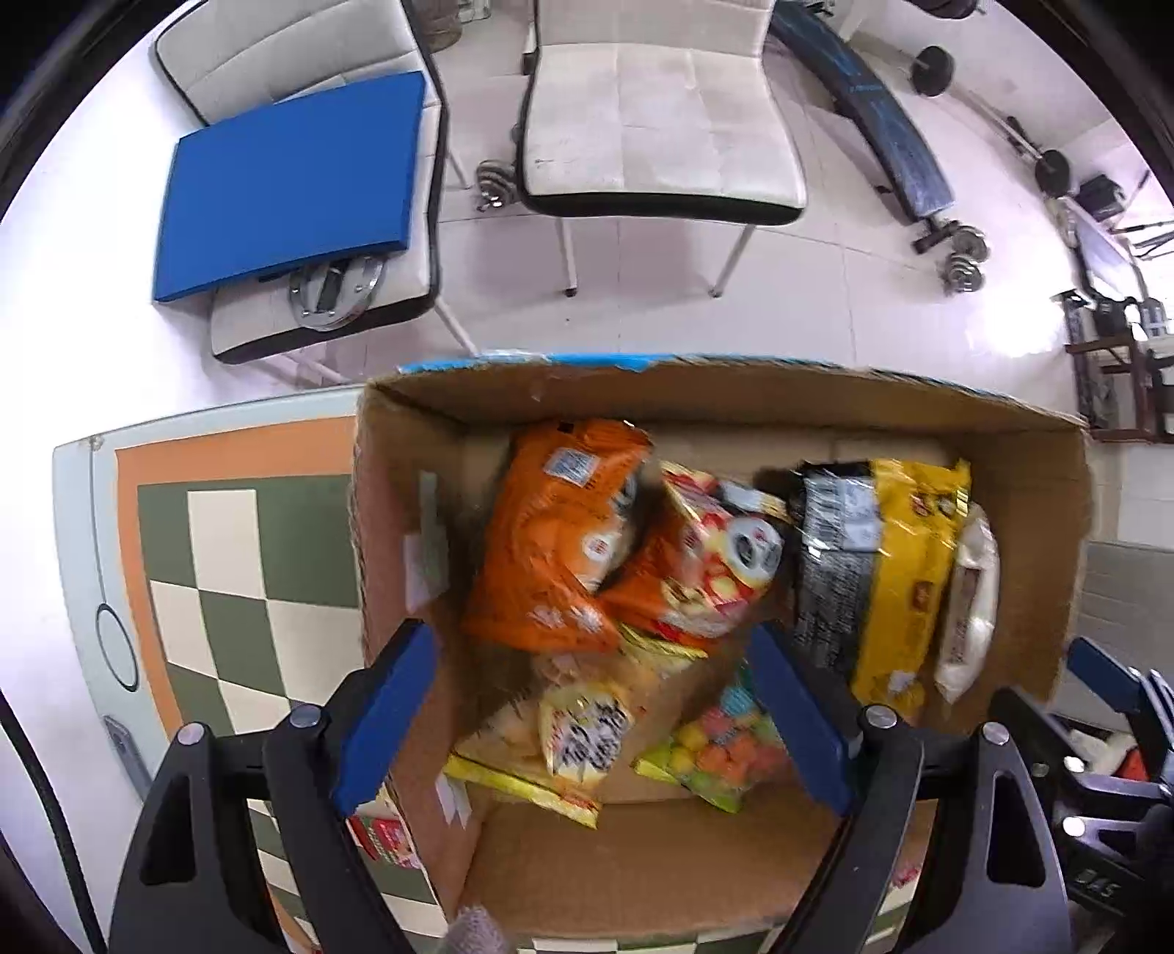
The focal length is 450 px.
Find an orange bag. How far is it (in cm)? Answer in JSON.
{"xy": [544, 536], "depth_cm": 16.6}
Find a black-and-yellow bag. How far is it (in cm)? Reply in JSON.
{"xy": [896, 558], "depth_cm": 18.1}
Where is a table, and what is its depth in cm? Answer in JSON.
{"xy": [221, 573], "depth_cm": 22.8}
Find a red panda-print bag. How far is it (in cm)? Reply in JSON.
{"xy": [712, 566], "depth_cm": 17.1}
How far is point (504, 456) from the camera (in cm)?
21.7
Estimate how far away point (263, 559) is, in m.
0.228
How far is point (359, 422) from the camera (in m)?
0.114
